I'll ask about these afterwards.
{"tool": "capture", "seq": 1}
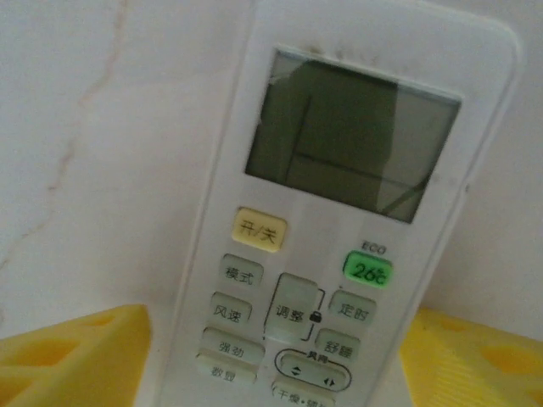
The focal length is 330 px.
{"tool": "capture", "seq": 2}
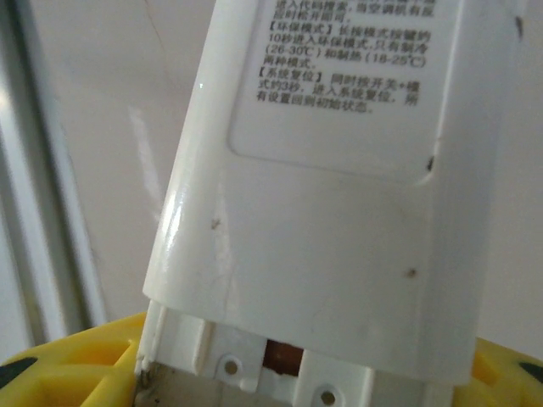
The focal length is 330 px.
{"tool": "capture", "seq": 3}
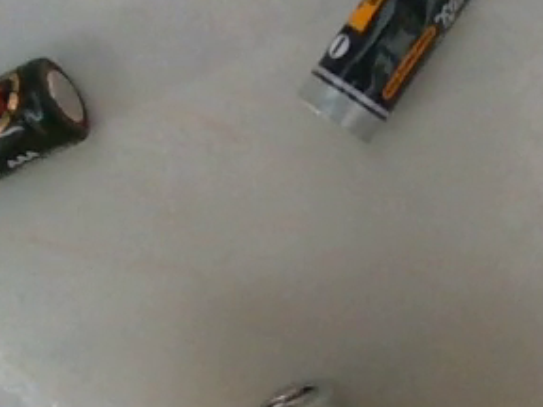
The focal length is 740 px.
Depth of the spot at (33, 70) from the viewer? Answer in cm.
Around 8.3 cm.

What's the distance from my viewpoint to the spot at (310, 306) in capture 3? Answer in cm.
Around 8.9 cm.

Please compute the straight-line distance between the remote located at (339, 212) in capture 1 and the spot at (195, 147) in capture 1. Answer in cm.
Around 4.2 cm.

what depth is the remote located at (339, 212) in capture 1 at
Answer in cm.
Around 7.6 cm.

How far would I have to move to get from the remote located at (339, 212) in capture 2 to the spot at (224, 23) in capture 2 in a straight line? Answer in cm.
Around 4.3 cm.

